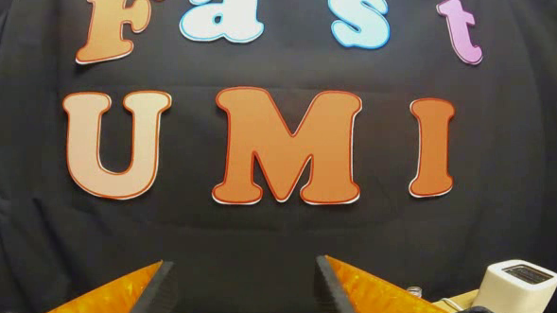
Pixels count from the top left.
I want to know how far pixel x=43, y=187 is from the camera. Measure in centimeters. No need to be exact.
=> 64 cm
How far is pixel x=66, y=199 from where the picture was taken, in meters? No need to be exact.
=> 0.65 m
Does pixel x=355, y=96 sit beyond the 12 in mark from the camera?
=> yes
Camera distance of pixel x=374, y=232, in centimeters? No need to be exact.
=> 72 cm
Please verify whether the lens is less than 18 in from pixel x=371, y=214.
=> no
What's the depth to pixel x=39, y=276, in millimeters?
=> 598 mm
